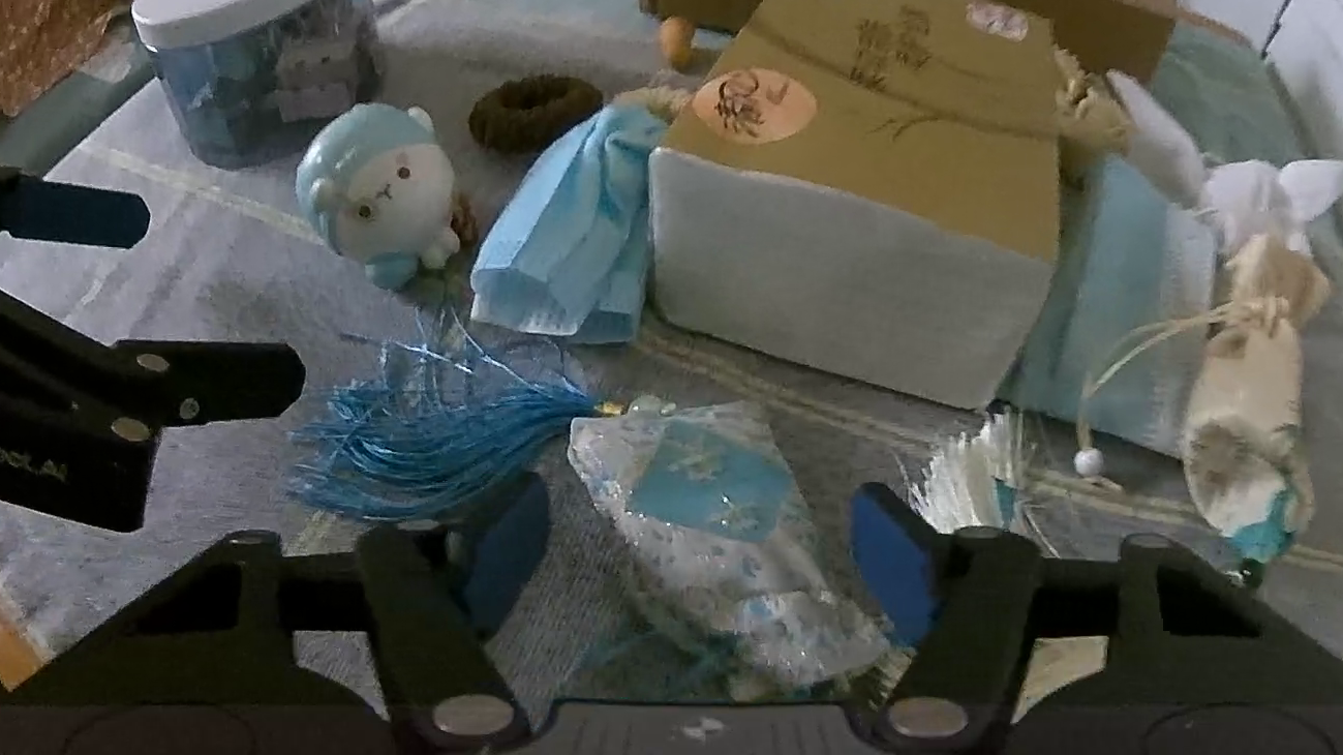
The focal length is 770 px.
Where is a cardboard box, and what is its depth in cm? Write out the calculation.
Position in the image: (852, 200)
Edges: (678, 116), (1058, 225)
Size in the image = √((1058 − 678)² + (225 − 116)²) = 395 px
Physical size ≈ 9.2 cm
Distance = focal length × physical size / size in the image = 770 × 9.2 / 395 = 17.9 cm
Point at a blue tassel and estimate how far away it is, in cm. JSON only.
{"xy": [450, 424], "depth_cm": 18.9}
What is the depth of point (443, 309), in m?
0.217
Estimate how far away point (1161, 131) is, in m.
0.218
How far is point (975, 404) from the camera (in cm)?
19.1
